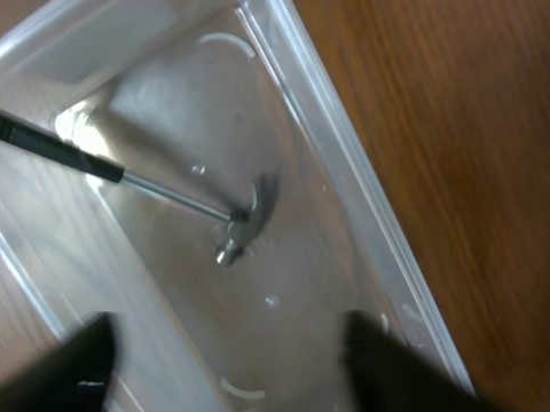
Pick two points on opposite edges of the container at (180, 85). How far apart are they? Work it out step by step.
Real size: about 29.4 cm
Opposite edges: (34, 304), (359, 146)
Apparent size = sqrt((359 - 34)^2 + (304 - 146)^2) = 361 px
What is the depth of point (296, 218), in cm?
27.7
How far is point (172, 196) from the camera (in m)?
0.283
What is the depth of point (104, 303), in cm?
31.3
